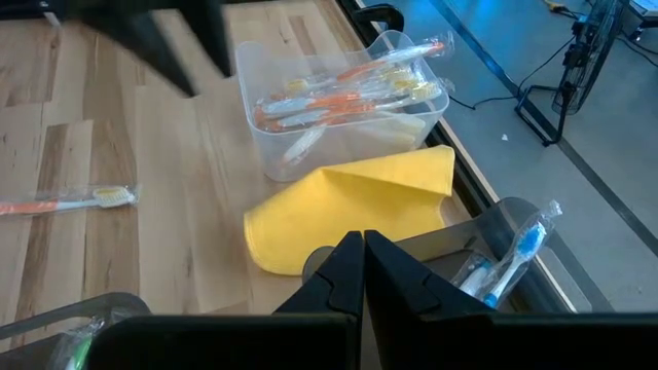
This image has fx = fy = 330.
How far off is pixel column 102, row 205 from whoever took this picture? 31.2 centimetres
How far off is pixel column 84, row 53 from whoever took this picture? 43.3 centimetres
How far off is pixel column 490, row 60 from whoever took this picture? 214.0 centimetres
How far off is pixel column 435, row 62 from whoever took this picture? 205.4 centimetres
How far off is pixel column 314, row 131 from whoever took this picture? 33.1 centimetres
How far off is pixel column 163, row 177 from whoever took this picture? 33.9 centimetres
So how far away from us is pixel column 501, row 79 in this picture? 202.6 centimetres
